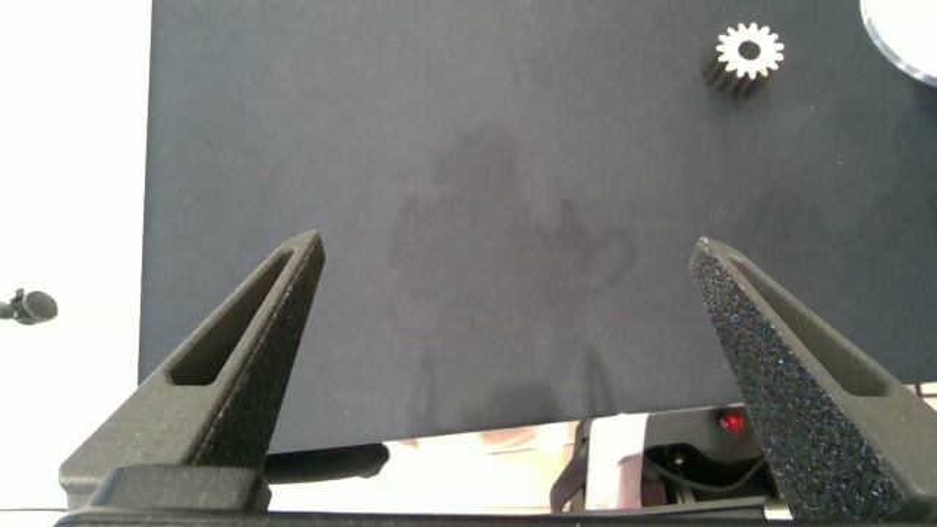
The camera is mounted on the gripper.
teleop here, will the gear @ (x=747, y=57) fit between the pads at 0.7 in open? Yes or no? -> No
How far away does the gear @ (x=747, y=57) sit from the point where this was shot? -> Close to 330 mm.
